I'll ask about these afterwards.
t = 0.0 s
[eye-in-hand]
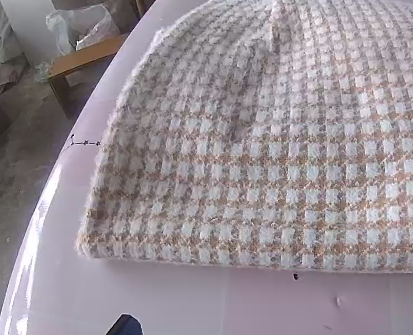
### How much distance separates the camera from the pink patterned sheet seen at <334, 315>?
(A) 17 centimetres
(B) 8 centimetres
(A)

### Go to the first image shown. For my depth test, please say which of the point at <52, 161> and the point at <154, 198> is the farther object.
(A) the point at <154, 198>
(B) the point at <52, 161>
(B)

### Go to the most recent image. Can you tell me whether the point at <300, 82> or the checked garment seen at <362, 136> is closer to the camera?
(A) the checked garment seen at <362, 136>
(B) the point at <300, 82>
(A)

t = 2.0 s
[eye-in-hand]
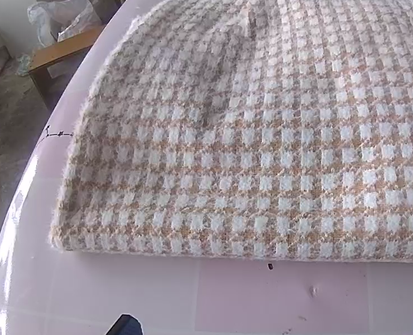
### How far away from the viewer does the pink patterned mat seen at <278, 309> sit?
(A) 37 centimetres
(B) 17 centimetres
(B)

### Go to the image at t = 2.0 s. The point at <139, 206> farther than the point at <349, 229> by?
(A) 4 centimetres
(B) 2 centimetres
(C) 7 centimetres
(A)

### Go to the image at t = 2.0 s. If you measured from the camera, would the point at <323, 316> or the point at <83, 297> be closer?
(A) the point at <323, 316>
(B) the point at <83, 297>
(A)

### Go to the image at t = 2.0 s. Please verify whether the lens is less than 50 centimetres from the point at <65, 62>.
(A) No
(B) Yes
(A)

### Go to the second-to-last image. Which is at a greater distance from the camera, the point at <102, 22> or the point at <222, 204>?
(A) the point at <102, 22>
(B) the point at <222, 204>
(A)

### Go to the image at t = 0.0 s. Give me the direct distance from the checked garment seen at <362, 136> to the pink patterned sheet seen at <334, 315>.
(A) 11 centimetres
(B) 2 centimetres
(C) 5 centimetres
(A)

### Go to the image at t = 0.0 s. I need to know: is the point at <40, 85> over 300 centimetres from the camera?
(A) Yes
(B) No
(B)

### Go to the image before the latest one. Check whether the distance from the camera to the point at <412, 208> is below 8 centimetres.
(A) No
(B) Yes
(A)

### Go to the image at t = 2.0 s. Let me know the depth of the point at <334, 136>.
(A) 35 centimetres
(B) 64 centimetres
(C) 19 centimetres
(C)

